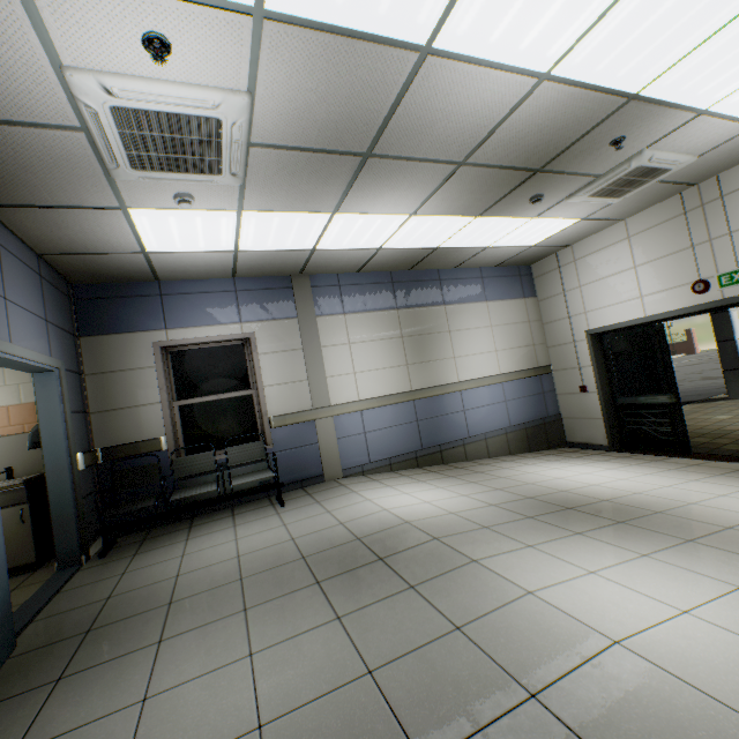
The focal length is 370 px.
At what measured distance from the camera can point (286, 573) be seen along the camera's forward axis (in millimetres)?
2875

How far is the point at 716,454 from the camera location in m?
5.63

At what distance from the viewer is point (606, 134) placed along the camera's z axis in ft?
11.5

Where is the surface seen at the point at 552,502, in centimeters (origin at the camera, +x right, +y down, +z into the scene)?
(189, 138, 381)

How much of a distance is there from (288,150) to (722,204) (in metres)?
5.70

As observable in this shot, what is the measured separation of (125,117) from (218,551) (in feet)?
11.7

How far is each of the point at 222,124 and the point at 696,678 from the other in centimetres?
379

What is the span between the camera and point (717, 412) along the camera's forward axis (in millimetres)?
8305

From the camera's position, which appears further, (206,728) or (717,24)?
(717,24)

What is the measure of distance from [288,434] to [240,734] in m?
4.20

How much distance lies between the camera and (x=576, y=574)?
7.49 ft

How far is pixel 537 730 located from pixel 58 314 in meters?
5.44

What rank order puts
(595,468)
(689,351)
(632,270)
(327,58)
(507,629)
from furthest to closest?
(689,351) > (632,270) > (595,468) > (327,58) > (507,629)

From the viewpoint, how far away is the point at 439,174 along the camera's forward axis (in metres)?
3.71

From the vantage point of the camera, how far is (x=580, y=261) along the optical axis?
6844 millimetres

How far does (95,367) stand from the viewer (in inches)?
189

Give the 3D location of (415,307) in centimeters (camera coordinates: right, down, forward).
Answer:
(83, -112, 670)

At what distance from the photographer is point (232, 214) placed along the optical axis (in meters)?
3.77

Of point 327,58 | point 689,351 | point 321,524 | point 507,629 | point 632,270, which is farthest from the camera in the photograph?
point 689,351

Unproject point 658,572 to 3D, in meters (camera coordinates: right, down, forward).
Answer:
(1.76, 1.23, 2.25)

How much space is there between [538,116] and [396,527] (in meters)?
3.76

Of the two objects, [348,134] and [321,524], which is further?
[321,524]
